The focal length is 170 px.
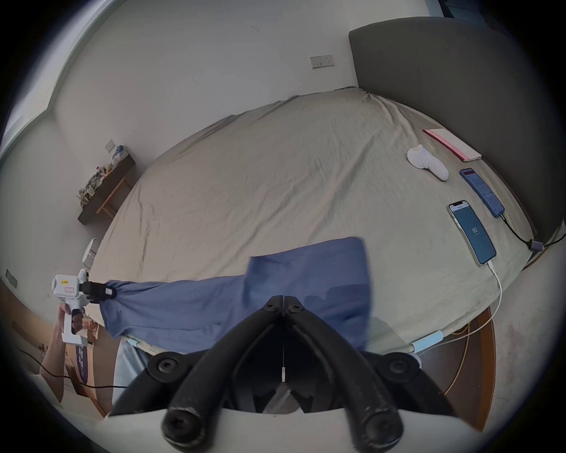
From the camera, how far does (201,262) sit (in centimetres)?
33.4

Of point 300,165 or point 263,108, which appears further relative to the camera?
point 263,108

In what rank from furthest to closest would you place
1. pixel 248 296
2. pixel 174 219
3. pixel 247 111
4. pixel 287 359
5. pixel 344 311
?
1. pixel 247 111
2. pixel 174 219
3. pixel 248 296
4. pixel 344 311
5. pixel 287 359

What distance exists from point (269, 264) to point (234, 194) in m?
0.255

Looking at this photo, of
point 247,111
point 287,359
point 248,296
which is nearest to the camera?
point 287,359

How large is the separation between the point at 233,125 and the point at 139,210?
0.766m

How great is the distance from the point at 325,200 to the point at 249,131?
637 mm

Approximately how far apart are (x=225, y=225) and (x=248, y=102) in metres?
1.233

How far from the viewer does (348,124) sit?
53.8 cm

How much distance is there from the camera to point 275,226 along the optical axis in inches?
13.24

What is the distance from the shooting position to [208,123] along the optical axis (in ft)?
3.877

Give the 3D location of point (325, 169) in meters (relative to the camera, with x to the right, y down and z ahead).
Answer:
(0.107, -0.146, 0.402)

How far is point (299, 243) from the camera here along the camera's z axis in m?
0.297

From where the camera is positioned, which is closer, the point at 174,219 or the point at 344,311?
the point at 344,311

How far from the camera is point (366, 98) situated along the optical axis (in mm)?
737

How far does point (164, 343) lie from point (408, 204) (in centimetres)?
54.8

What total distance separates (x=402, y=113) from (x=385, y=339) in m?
0.845

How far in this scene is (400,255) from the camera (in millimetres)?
228

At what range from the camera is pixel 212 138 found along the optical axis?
904 millimetres

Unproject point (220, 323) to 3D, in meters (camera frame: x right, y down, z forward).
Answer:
(-0.101, 0.156, 0.230)

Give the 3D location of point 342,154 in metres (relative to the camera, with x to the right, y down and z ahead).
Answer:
(0.165, -0.201, 0.422)

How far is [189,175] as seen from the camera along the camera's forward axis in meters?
0.648

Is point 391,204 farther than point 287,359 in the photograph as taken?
Yes
